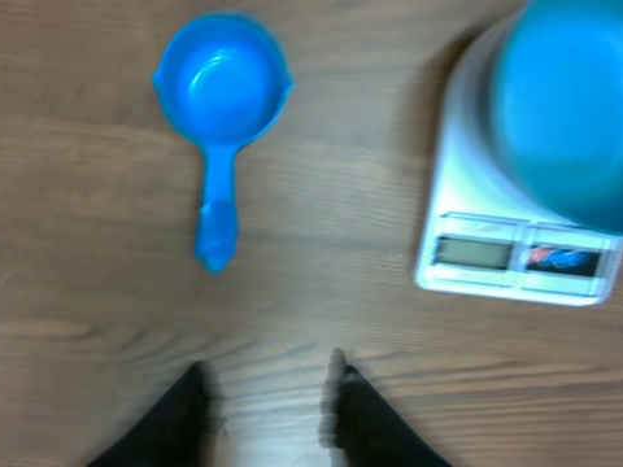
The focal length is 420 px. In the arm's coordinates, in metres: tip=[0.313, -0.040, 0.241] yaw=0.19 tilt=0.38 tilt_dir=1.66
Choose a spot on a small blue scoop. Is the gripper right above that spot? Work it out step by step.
Small blue scoop: at (221, 77)
Going straight down, the gripper lands at: (266, 250)
Gap right in the picture: about -0.036 m
Gap up in the picture: about 0.136 m
Picture right, in the arm's axes = (cos(yaw), sin(yaw)) = (cos(0.19), sin(0.19)) = (0.982, 0.189)
Picture up, in the arm's axes = (-sin(yaw), cos(yaw)) = (-0.189, 0.982)
Move = gap right * picture right + gap up * picture up = -0.036 * (0.982, 0.189) + 0.136 * (-0.189, 0.982) = (-0.061, 0.127) m
Goal = tip + move = (0.313, -0.040) + (-0.061, 0.127) = (0.252, 0.087) m
Distance to move = sqrt((-0.061)^2 + 0.127^2) = 0.141 m
Lined up (within 0.02 m)? 0.141 >= 0.02, so no
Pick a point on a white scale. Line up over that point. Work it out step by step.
White scale: at (504, 251)
Going straight down, the gripper lands at: (266, 250)
Gap right in the picture: about 0.188 m
Gap up in the picture: about 0.003 m
Picture right, in the arm's axes = (cos(yaw), sin(yaw)) = (cos(0.19), sin(0.19)) = (0.982, 0.189)
Picture up, in the arm's axes = (-sin(yaw), cos(yaw)) = (-0.189, 0.982)
Move = gap right * picture right + gap up * picture up = 0.188 * (0.982, 0.189) + 0.003 * (-0.189, 0.982) = (0.184, 0.038) m
Goal = tip + move = (0.313, -0.040) + (0.184, 0.038) = (0.497, -0.002) m
Distance to move = sqrt(0.184^2 + 0.038^2) = 0.188 m
Lined up before the move (within 0.02 m)? 0.188 >= 0.02, so no
